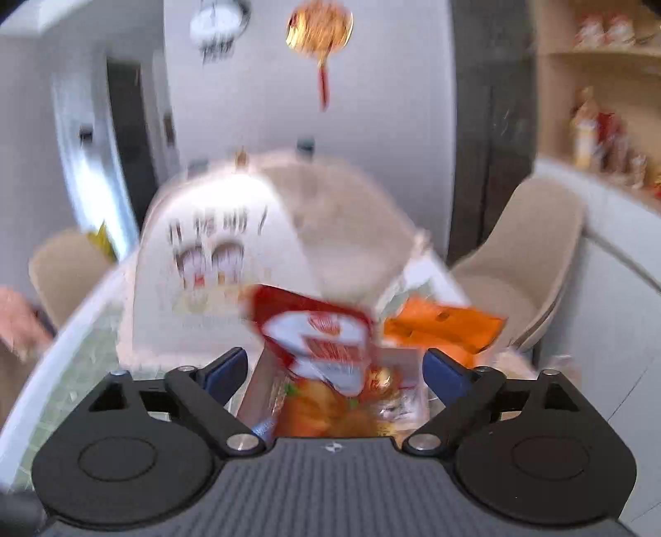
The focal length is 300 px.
Between point (414, 506) and point (503, 294), the one more in the foreground is point (414, 506).
Given point (231, 320) and point (93, 227), the farther one from the lens is point (93, 227).
The depth gap between point (438, 471) and the farther point (259, 30) is 134.0 centimetres.
The photo places point (389, 77) at a depth of 160.5 centimetres.
